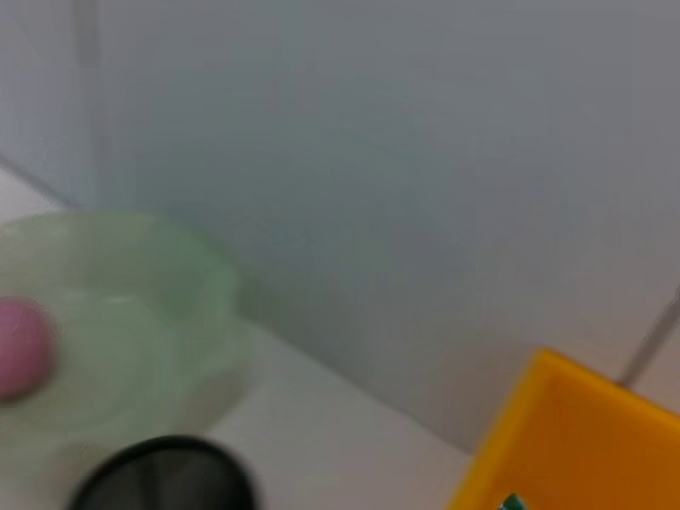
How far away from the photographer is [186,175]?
48.0 cm

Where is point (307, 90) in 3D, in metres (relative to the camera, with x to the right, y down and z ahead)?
(-0.022, -0.094, 0.365)

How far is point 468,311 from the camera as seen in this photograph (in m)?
0.382

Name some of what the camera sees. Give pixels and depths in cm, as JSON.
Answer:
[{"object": "plate", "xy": [128, 308], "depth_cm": 48.3}]

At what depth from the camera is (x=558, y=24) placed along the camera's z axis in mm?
271

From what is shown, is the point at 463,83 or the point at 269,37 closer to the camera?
the point at 463,83

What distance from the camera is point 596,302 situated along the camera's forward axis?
32.8 centimetres

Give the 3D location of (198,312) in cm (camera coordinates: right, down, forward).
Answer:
(-11.0, 4.1, 47.7)

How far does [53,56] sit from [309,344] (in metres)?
0.306

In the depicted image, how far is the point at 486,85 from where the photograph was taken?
0.993ft

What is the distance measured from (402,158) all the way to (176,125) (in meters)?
0.189

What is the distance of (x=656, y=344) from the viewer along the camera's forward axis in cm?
32.6

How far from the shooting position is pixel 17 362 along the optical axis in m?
0.396

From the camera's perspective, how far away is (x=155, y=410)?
427 millimetres

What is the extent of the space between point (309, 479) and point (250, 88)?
0.245 metres

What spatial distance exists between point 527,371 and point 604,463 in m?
0.070

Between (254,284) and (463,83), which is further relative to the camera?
(254,284)

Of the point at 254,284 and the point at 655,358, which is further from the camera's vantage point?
the point at 254,284
